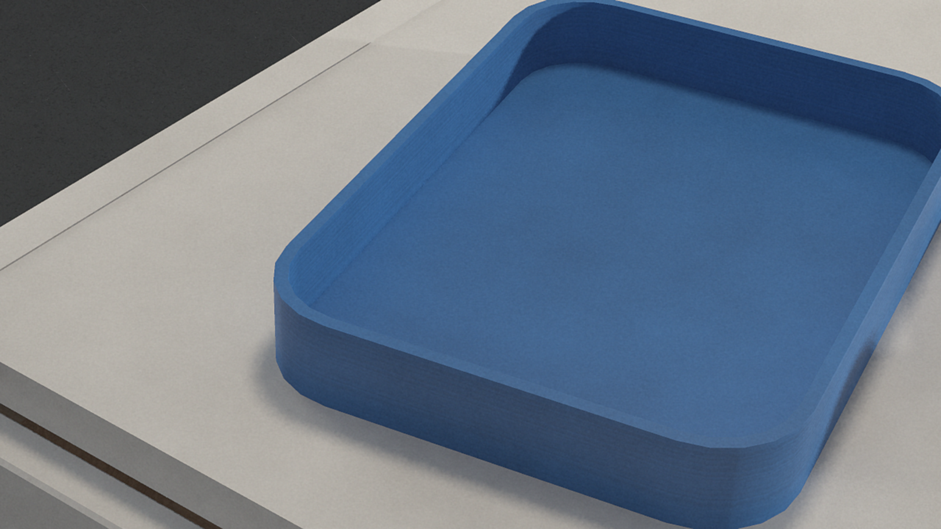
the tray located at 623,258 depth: 0.462 meters.
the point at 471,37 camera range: 0.551 meters.
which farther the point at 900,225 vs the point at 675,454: The point at 900,225.
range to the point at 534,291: 0.451 meters.
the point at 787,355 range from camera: 0.434 meters.
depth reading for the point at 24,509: 0.428 meters.
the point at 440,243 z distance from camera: 0.465 meters.
